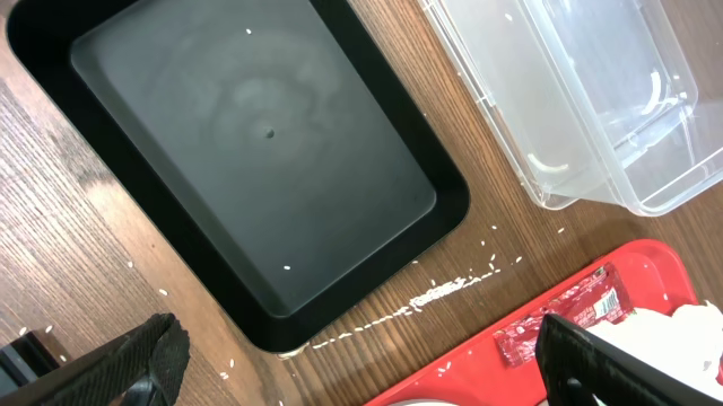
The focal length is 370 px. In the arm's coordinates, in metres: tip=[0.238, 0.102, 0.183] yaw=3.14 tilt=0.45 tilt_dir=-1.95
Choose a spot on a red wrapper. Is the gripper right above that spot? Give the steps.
Red wrapper: at (593, 302)
Spot straight below the gripper: (316, 236)
Error right in the picture ≈ 0.250 m
Error up in the picture ≈ -0.065 m
Picture right, in the arm's axes = (cos(yaw), sin(yaw)) = (cos(3.14), sin(3.14)) = (-1.000, 0.002)
Picture up, in the arm's axes = (-sin(yaw), cos(yaw)) = (-0.002, -1.000)
Move = error right × picture right + error up × picture up = 0.250 × (-1.000, 0.002) + (-0.065) × (-0.002, -1.000) = (-0.250, 0.066) m
Goal = tip + move = (0.238, 0.102) + (-0.250, 0.066) = (-0.012, 0.168) m
Distance to move = √((-0.250)² + 0.066²) = 0.259 m
Lined up (within 0.02 m)? 0.259 ≥ 0.02, so no
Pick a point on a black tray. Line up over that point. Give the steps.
Black tray: at (237, 103)
Spot straight below the gripper: (316, 236)
Error right in the picture ≈ -0.059 m
Error up in the picture ≈ 0.102 m
Picture right, in the arm's axes = (cos(yaw), sin(yaw)) = (cos(3.14), sin(3.14)) = (-1.000, 0.002)
Picture up, in the arm's axes = (-sin(yaw), cos(yaw)) = (-0.002, -1.000)
Move = error right × picture right + error up × picture up = -0.059 × (-1.000, 0.002) + 0.102 × (-0.002, -1.000) = (0.059, -0.102) m
Goal = tip + move = (0.238, 0.102) + (0.059, -0.102) = (0.297, 0.000) m
Distance to move = √(0.059² + (-0.102)²) = 0.118 m
Already lined up (within 0.02 m)? 0.118 ≥ 0.02, so no
